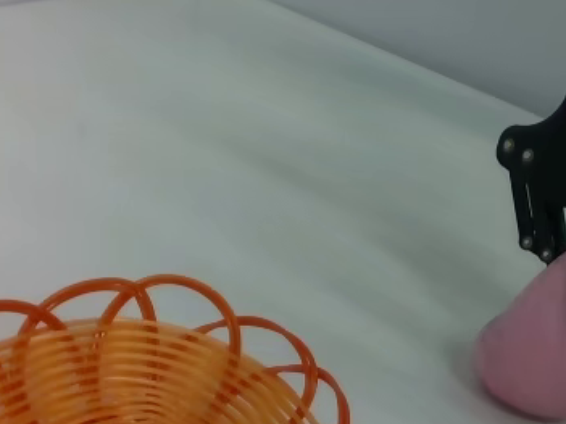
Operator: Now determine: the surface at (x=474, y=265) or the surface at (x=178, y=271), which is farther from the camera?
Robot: the surface at (x=474, y=265)
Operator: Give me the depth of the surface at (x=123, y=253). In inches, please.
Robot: 16.2 in
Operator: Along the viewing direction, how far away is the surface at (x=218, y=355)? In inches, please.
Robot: 12.8 in
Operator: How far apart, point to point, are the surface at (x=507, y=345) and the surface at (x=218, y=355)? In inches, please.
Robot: 4.7 in
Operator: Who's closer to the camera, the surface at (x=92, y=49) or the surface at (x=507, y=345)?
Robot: the surface at (x=507, y=345)
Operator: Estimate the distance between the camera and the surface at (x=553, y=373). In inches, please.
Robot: 14.4 in
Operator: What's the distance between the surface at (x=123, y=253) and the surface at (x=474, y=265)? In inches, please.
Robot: 7.6 in
